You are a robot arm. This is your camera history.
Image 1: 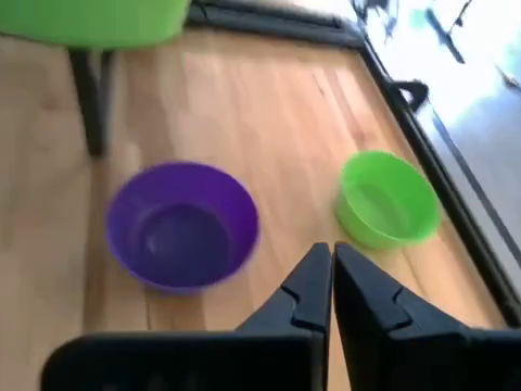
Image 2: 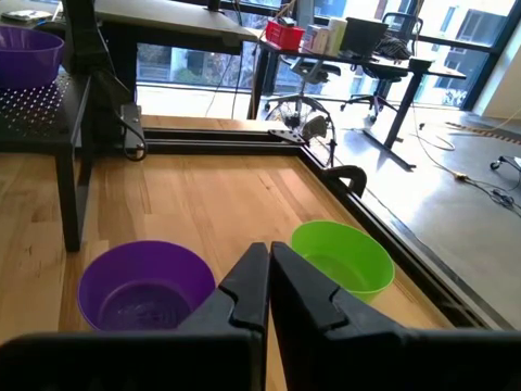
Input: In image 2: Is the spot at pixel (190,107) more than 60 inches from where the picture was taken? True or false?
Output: true
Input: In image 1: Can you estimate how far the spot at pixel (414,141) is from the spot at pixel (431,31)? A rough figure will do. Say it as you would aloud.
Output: one hundred nineteen inches
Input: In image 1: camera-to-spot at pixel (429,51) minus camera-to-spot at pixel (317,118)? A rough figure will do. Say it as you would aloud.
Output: eighty-five inches
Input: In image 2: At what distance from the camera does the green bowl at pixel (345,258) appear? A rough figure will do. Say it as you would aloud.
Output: eighteen inches
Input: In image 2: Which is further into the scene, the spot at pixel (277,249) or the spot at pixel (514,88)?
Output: the spot at pixel (514,88)
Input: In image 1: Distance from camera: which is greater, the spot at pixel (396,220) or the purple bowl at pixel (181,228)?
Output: the spot at pixel (396,220)
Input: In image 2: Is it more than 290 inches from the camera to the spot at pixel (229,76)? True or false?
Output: false
